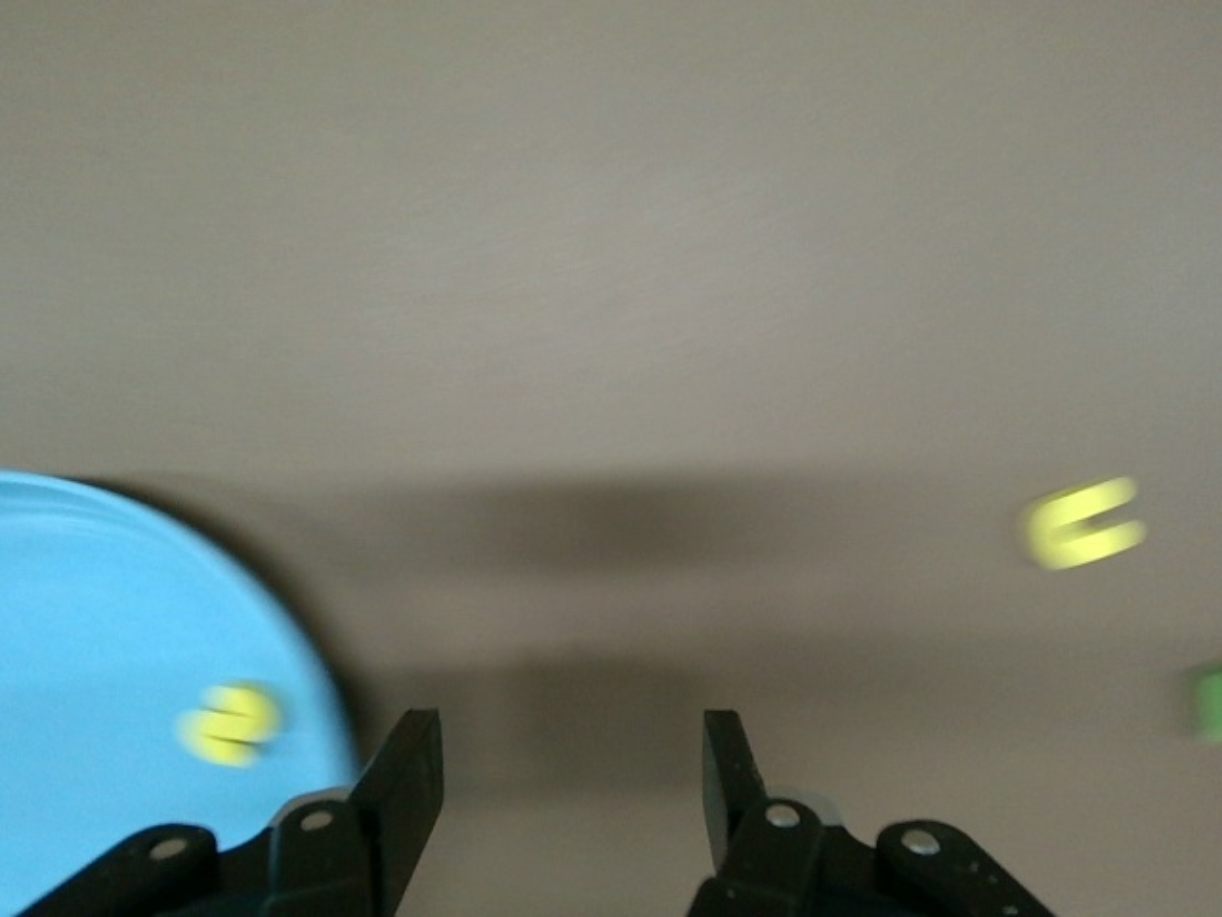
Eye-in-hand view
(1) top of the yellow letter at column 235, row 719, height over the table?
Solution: approx. 0.7 in
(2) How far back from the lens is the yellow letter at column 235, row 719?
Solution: approx. 8.8 in
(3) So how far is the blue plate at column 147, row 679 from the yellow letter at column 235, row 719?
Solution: approx. 1.3 in
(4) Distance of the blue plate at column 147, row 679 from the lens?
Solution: approx. 9.0 in
